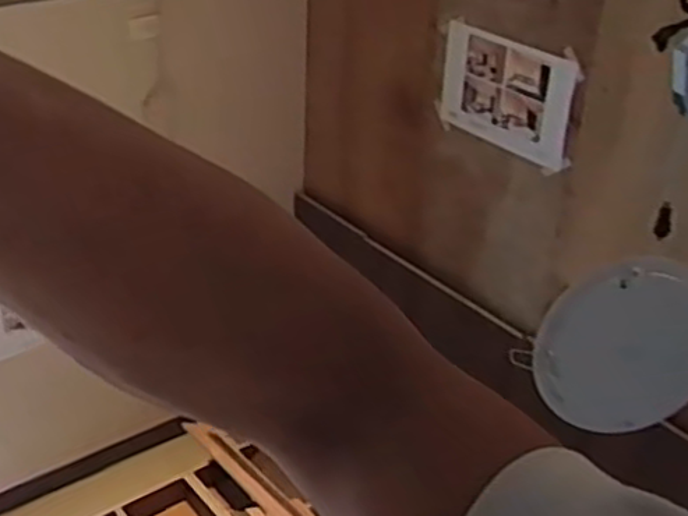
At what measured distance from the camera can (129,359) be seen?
30.3cm

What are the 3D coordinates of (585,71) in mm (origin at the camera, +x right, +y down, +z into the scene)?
(627, -485, 2403)

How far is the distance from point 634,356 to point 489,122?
2043 millimetres

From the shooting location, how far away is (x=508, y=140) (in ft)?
8.88

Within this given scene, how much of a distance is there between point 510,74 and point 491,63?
0.260 ft

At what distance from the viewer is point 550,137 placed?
8.480 feet

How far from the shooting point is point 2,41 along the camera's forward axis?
2.68 meters

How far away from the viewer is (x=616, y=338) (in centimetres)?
76.9

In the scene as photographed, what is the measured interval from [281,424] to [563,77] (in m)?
2.31

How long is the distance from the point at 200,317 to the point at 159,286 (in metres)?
0.02

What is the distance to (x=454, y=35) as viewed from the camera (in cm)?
277.5

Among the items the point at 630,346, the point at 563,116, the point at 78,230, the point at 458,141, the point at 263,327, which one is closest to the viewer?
the point at 78,230

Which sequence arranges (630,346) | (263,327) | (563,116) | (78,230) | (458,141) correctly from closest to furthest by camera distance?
1. (78,230)
2. (263,327)
3. (630,346)
4. (563,116)
5. (458,141)

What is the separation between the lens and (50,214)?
0.27 meters

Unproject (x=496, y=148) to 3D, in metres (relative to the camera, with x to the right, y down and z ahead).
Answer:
(0.453, -0.327, 2.745)

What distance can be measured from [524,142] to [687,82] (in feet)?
6.61

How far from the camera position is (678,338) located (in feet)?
2.57

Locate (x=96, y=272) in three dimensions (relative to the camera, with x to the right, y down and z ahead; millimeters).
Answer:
(-77, 5, 281)

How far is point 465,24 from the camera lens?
2729 millimetres

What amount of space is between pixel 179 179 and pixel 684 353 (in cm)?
60.3

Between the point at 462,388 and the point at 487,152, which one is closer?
the point at 462,388

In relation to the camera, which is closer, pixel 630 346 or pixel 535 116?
pixel 630 346

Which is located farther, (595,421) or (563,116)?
(563,116)
